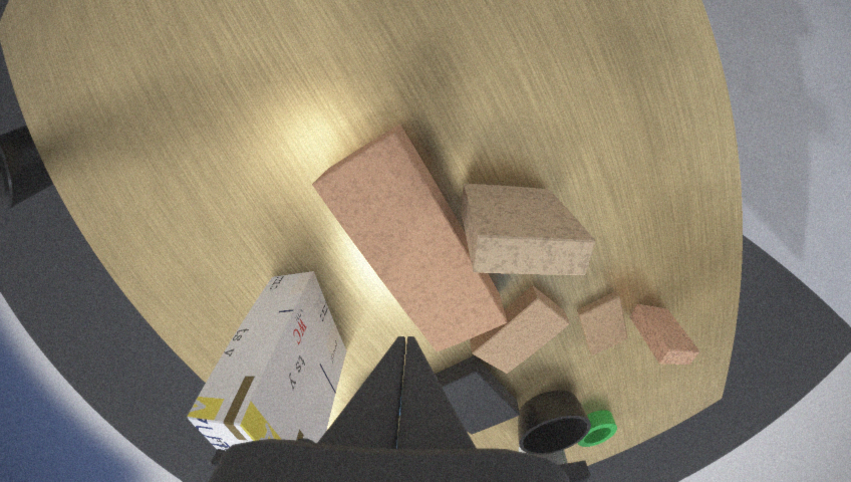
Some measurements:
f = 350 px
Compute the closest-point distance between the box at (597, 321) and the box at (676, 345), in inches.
0.3 inches.

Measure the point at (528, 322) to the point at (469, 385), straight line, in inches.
2.9 inches.

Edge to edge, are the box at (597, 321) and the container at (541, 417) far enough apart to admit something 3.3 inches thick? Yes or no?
No.

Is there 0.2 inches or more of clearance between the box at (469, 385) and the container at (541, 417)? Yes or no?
Yes.

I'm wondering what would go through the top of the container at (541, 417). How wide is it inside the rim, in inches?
2.5 inches.

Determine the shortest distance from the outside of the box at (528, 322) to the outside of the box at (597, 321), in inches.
0.4 inches.

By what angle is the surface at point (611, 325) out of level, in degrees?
0 deg.

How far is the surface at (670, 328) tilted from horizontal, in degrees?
90 deg.

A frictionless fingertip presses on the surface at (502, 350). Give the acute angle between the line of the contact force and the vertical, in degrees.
0 deg.

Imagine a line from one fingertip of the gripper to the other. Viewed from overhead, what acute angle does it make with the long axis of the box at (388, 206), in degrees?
61 deg.

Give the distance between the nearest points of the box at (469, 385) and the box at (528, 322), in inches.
0.4 inches.

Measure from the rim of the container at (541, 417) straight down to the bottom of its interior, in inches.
1.3 inches.

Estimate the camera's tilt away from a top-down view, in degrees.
27 deg.

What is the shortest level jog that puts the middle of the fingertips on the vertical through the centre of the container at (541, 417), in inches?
9.2 inches.

